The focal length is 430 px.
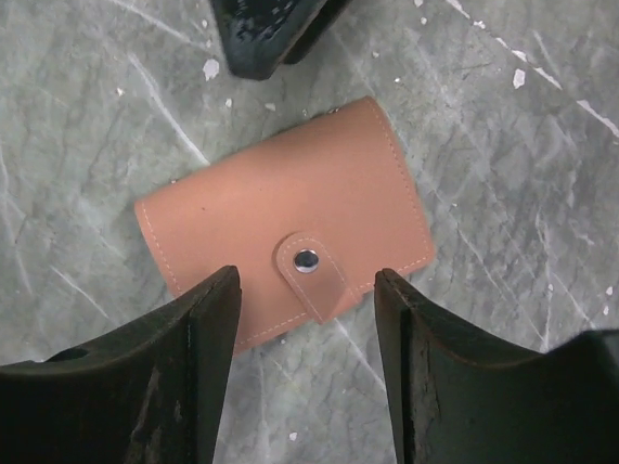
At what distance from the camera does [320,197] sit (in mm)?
167

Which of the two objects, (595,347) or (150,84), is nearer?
(595,347)

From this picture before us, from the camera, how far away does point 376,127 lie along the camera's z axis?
6.57 inches

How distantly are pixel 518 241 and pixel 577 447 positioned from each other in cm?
18.7

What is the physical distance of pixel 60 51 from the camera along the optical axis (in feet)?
0.558

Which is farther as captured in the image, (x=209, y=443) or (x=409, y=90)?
(x=409, y=90)

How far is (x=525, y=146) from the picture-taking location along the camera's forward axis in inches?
7.95

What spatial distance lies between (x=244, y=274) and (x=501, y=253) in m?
0.127

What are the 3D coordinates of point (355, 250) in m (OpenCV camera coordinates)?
(0.018, 0.008, 0.172)

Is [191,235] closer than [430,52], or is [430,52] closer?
[191,235]

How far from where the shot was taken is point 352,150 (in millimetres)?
167

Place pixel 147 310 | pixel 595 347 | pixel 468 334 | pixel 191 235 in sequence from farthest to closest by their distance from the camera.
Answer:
pixel 147 310 > pixel 191 235 > pixel 468 334 > pixel 595 347

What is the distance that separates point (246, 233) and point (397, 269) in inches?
2.52

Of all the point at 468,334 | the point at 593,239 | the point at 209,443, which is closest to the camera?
the point at 468,334

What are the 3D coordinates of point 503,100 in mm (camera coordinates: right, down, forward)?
(92, -63, 197)

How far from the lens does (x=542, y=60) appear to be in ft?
0.647

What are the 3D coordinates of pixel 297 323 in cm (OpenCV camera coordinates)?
(-0.5, 3.7, 17.6)

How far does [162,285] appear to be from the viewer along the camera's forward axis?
18.7cm

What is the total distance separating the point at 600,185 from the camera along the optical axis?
210 millimetres

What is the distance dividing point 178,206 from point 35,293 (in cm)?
7.5

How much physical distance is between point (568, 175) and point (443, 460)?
0.183 m

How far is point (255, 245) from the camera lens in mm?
168

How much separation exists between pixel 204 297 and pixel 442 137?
0.135 metres
